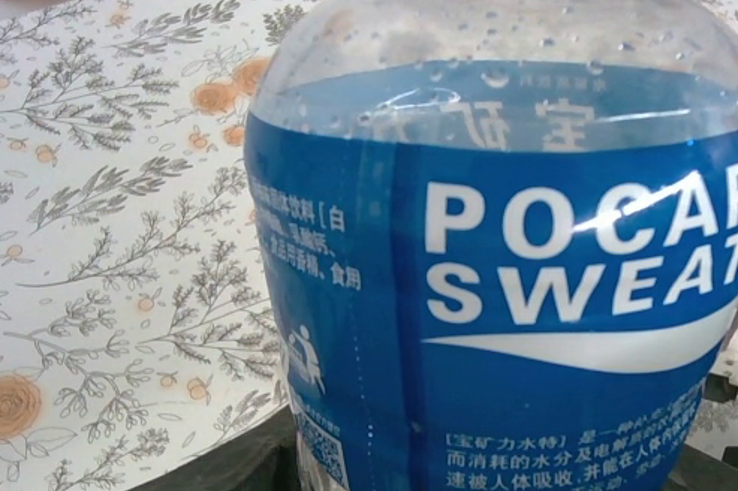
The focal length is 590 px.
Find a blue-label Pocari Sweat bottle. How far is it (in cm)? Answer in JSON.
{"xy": [511, 160], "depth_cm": 5.0}
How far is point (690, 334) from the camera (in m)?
0.061
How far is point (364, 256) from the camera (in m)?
0.054
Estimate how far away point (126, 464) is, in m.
0.347
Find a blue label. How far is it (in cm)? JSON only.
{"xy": [503, 318], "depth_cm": 5.4}
